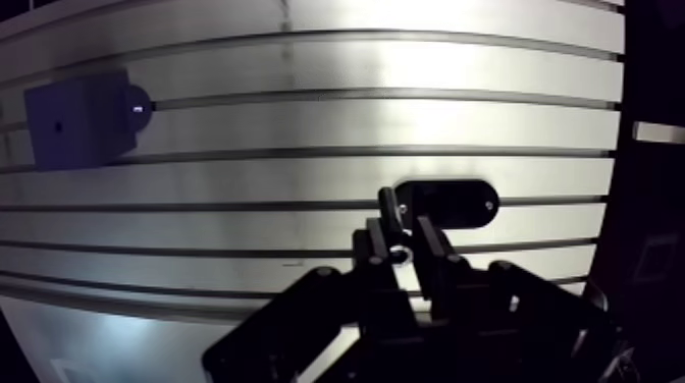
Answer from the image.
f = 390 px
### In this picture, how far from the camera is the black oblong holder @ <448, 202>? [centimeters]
About 33.0 centimeters

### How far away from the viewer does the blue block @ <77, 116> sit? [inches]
About 10.2 inches

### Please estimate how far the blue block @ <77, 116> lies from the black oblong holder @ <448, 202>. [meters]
About 0.318 meters

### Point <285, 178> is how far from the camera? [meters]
About 0.347 meters

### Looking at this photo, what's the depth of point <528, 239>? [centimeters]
About 36.1 centimeters

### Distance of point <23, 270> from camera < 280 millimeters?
No

